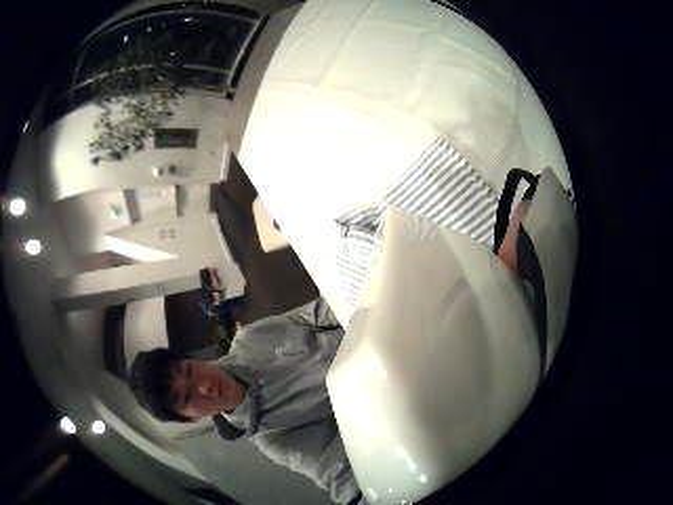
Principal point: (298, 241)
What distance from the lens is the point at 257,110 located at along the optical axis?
1.753 feet

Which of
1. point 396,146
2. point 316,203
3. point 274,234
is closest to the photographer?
point 396,146

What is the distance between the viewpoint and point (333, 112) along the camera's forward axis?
0.979 ft

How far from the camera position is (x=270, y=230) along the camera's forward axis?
3.871 feet

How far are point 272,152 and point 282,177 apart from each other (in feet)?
0.370

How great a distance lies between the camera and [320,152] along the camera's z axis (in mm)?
352

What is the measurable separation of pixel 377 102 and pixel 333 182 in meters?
0.189

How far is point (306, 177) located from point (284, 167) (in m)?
0.102

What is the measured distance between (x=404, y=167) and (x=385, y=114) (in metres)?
0.105

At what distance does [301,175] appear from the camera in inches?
16.33

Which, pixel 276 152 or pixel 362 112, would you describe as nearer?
pixel 362 112

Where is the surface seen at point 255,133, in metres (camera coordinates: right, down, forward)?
(-0.173, -0.434, 0.566)

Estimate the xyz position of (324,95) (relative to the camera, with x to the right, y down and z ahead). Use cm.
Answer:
(6.3, -34.9, 30.1)

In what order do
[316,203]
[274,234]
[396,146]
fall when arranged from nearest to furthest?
[396,146], [316,203], [274,234]

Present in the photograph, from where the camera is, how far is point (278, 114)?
44.1 centimetres

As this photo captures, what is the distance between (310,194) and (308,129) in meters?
0.173

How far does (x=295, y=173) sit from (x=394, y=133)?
10.77 inches

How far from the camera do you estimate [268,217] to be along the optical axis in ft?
3.840

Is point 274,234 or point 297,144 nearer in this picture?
point 297,144

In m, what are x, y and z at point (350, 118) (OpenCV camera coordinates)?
(0.105, -0.250, 0.273)

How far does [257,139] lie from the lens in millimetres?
562

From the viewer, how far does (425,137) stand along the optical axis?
18.0 centimetres
